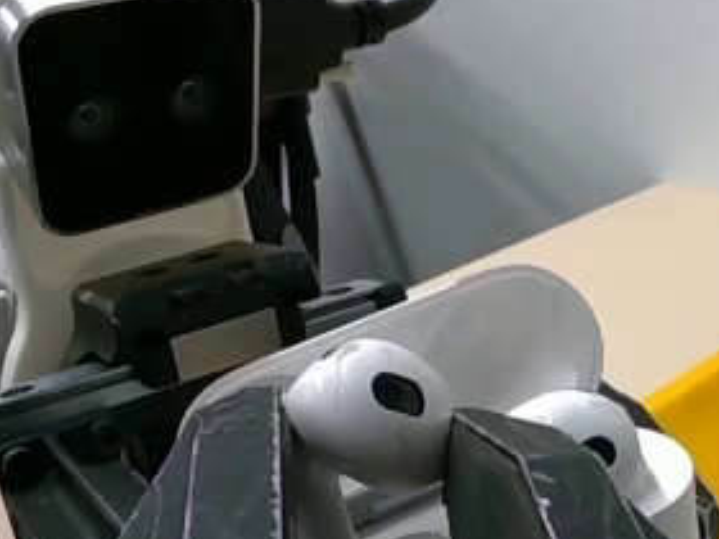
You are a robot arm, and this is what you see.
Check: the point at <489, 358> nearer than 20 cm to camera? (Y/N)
Y.

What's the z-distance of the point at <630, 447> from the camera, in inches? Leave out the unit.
4.8

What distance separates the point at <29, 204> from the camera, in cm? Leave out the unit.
17.2

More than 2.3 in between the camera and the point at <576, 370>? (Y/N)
Y.

